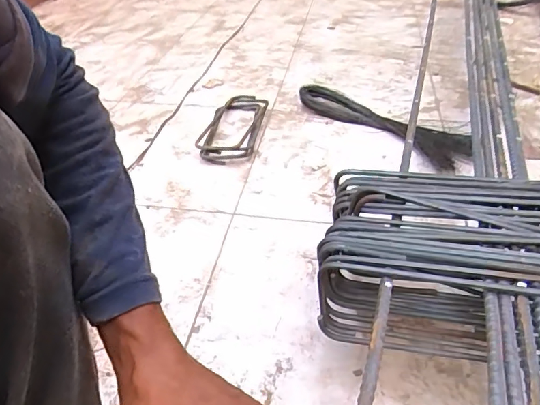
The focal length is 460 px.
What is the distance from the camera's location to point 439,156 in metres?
0.939

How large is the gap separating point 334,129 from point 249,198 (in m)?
0.315

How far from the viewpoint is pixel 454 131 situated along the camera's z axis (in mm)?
1001

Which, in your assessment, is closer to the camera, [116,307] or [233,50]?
[116,307]

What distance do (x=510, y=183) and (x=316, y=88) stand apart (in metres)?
0.686

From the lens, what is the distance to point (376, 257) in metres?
0.464

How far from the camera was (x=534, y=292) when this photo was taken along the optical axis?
0.397 meters

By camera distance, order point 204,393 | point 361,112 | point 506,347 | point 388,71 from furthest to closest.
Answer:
point 388,71 > point 361,112 > point 506,347 > point 204,393

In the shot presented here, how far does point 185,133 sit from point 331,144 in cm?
33.6

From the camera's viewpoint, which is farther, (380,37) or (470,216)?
(380,37)

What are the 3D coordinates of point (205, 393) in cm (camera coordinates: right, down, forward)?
(-3.7, 10.8, 26.0)

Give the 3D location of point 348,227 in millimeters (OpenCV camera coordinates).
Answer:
(87, 28, 509)

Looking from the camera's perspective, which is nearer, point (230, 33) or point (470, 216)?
point (470, 216)

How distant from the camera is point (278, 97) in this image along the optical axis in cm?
120.3

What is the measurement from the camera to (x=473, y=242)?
46.1cm

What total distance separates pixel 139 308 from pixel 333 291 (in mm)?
323

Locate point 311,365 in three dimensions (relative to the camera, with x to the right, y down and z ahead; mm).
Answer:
(53, 204, 577)

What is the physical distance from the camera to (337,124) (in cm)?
107.7

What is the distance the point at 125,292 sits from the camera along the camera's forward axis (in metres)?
0.282

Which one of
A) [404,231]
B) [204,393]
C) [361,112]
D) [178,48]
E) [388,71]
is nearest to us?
[204,393]

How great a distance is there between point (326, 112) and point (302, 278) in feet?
1.783

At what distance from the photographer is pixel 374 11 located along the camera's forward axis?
1802 millimetres

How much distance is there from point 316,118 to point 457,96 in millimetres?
391
